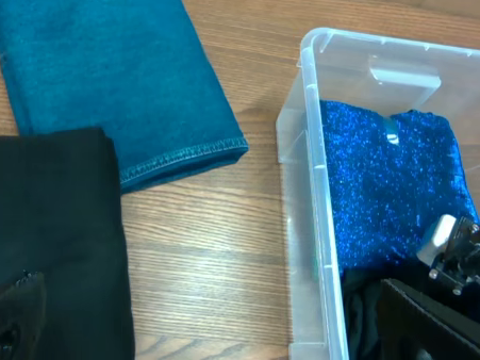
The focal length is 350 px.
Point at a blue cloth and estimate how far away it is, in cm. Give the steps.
Pixel: (104, 63)
Edges: (11, 103), (201, 48)
Size in pixels = sqrt((201 - 11)^2 + (103 - 48)^2) = 198 px
True size: about 22.5 cm
Depth = focal length * true size / size in pixels = 350 * 22.5 / 198 = 39.8 cm
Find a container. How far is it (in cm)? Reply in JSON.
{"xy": [391, 76], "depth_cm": 38.5}
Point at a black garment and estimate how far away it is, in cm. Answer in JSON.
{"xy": [38, 223], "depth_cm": 29.8}
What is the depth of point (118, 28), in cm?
39.8
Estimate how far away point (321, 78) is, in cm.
39.4
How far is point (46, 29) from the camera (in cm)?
38.6
